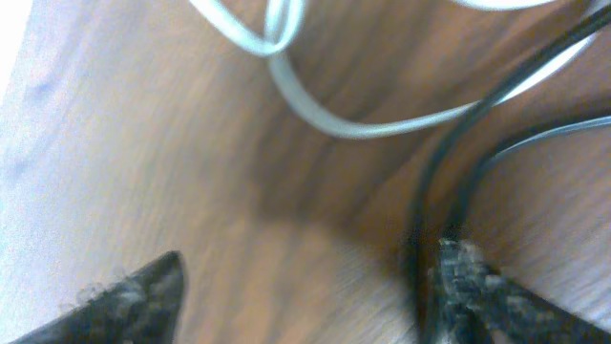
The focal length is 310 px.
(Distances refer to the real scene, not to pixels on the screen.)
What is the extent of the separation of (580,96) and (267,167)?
4.34 inches

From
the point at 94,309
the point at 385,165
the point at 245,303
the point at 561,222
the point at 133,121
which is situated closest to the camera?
the point at 94,309

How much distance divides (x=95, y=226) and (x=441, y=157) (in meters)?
0.220

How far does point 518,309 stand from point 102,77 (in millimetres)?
250

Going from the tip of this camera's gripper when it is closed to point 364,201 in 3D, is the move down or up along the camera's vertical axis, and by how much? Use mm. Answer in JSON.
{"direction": "up", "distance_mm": 23}

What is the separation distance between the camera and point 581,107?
0.284ft

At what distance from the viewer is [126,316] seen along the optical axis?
7.1 cm

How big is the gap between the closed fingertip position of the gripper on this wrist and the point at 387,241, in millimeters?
37

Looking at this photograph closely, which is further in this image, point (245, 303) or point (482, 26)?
point (245, 303)

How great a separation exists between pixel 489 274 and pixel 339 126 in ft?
0.231

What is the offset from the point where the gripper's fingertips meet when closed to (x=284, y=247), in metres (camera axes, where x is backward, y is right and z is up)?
(-0.040, -0.008, 0.002)

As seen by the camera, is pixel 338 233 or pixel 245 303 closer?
pixel 338 233

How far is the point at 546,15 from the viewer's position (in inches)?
3.57

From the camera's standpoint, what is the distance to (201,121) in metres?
0.161

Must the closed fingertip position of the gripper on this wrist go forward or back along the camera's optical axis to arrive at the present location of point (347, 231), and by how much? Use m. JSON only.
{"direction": "forward", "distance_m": 0.026}

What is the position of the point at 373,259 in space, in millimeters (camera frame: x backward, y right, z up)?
(-115, 27, -33)

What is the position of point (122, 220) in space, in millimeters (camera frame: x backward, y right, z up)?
(-194, -114, -31)

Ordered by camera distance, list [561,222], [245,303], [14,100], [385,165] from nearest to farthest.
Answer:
[561,222] → [385,165] → [245,303] → [14,100]

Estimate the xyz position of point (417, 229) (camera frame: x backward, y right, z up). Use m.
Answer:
(-0.108, 0.040, -0.021)

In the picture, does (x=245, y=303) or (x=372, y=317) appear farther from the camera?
(x=245, y=303)

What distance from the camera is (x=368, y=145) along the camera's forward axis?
11.7 cm

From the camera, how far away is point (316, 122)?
0.128 m

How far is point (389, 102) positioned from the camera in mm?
113

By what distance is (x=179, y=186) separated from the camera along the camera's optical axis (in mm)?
169

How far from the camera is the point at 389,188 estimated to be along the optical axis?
0.370 ft

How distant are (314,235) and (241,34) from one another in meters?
0.100
